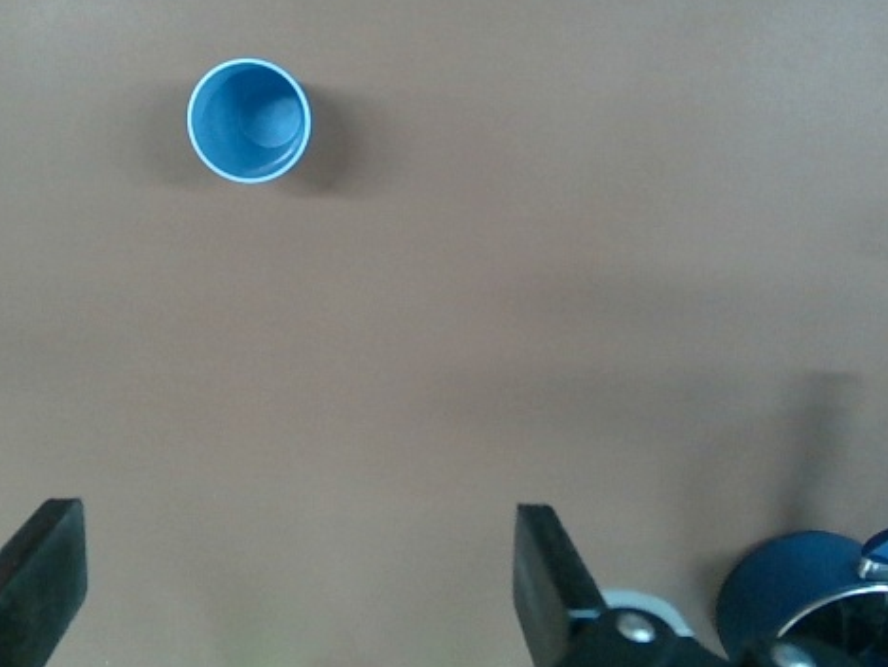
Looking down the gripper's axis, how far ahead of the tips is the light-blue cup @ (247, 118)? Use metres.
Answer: 0.420
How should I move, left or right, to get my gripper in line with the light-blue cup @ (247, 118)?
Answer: left
